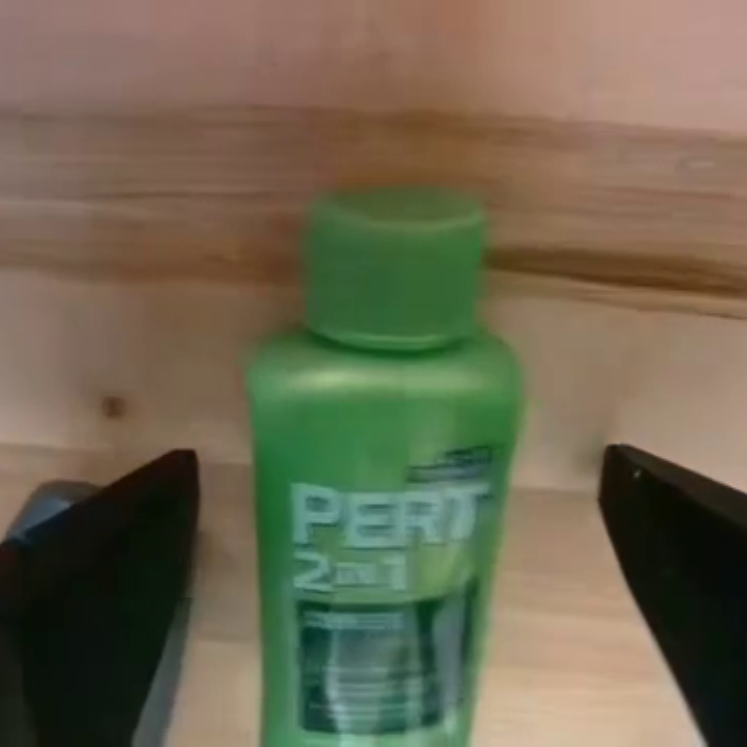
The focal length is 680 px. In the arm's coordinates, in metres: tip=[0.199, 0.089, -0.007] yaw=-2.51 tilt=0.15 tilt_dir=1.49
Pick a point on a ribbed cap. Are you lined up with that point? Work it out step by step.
Ribbed cap: at (393, 241)
Spot straight below the gripper: (416, 486)
Error right in the picture ≈ -0.005 m
Error up in the picture ≈ 0.043 m
Picture right, in the arm's axes = (cos(yaw), sin(yaw)) = (cos(-2.51), sin(-2.51)) = (-0.807, -0.590)
Picture up, in the arm's axes = (-sin(yaw), cos(yaw)) = (0.590, -0.807)
Move = error right × picture right + error up × picture up = -0.005 × (-0.807, -0.590) + 0.043 × (0.590, -0.807) = (0.029, -0.032) m
Target = tip + move = (0.199, 0.089) + (0.029, -0.032) = (0.228, 0.057) m
Length of the move = √(0.029² + (-0.032)²) = 0.043 m
Lined up (within 0.02 m)? 0.043 ≥ 0.02, so no
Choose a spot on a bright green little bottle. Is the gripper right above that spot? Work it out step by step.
Bright green little bottle: at (384, 391)
Spot straight below the gripper: (416, 486)
Error right in the picture ≈ -0.005 m
Error up in the picture ≈ 0.027 m
Picture right, in the arm's axes = (cos(yaw), sin(yaw)) = (cos(-2.51), sin(-2.51)) = (-0.807, -0.590)
Picture up, in the arm's axes = (-sin(yaw), cos(yaw)) = (0.590, -0.807)
Move = error right × picture right + error up × picture up = -0.005 × (-0.807, -0.590) + 0.027 × (0.590, -0.807) = (0.020, -0.019) m
Target = tip + move = (0.199, 0.089) + (0.020, -0.019) = (0.219, 0.070) m
Length of the move = √(0.020² + (-0.019)²) = 0.028 m
Lined up (within 0.02 m)? 0.028 ≥ 0.02, so no
